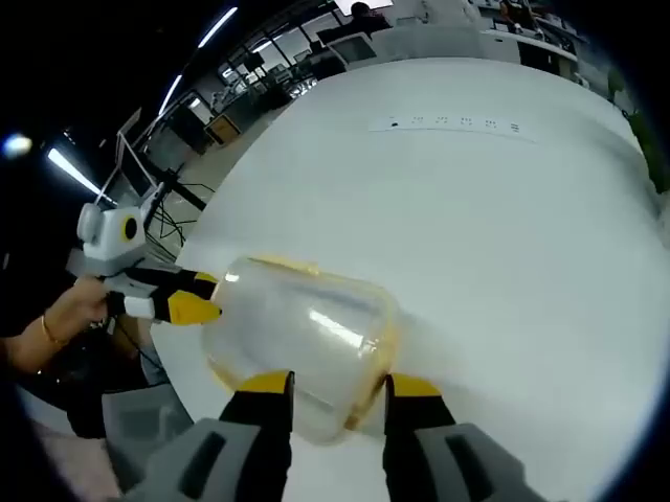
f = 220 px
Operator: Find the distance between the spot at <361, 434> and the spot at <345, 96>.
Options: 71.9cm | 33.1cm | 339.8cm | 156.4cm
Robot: 71.9cm
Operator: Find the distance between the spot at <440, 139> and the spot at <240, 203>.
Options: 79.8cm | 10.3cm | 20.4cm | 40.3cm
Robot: 40.3cm
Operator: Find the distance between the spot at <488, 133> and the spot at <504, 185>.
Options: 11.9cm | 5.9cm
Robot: 11.9cm
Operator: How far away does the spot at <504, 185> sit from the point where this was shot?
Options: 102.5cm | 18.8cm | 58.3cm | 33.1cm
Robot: 18.8cm
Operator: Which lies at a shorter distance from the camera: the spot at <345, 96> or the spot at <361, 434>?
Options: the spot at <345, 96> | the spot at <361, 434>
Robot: the spot at <361, 434>
